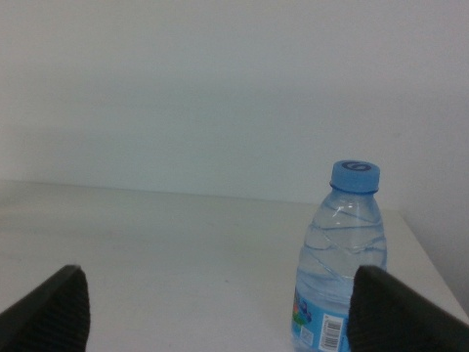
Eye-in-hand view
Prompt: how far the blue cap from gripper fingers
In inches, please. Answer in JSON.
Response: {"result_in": 8.4}

